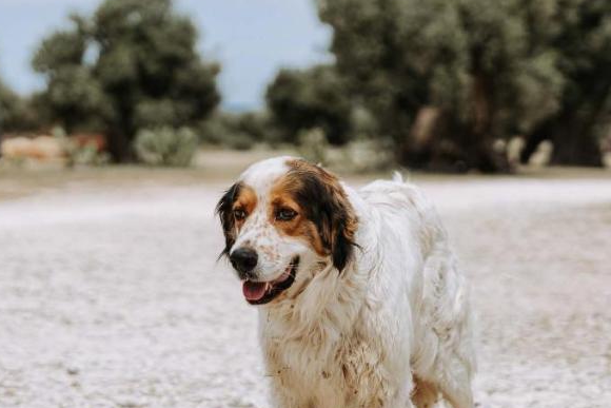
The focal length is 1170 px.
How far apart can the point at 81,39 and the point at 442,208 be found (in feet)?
89.5

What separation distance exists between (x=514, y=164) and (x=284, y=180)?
3470cm

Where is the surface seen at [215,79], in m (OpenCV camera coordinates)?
(-3.62, -4.99, 47.01)

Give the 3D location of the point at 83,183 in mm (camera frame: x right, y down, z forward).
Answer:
(-5797, -521, 30530)

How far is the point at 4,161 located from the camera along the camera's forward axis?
40.6 metres

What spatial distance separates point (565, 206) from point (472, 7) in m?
13.9

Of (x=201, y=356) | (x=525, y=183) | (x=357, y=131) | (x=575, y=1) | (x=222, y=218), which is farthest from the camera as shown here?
(x=357, y=131)

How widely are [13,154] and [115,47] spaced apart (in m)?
5.82

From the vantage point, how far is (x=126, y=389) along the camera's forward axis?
287 inches

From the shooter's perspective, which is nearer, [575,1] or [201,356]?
[201,356]

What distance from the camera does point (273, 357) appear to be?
14.0 ft

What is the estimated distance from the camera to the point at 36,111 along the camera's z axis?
163 ft

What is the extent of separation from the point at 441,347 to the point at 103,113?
4058 centimetres

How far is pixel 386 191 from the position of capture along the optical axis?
4963 millimetres

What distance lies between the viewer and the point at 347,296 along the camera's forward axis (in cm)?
419

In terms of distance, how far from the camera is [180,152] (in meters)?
40.3

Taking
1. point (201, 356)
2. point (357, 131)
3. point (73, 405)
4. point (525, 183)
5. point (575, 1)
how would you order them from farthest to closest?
point (357, 131) → point (575, 1) → point (525, 183) → point (201, 356) → point (73, 405)

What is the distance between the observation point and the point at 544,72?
36526 millimetres

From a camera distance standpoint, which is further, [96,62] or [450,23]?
[96,62]

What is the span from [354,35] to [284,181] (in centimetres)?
3146

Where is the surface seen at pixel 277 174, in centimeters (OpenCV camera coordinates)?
(-9, -10, 397)

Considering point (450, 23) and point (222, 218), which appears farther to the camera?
point (450, 23)

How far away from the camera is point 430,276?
194 inches
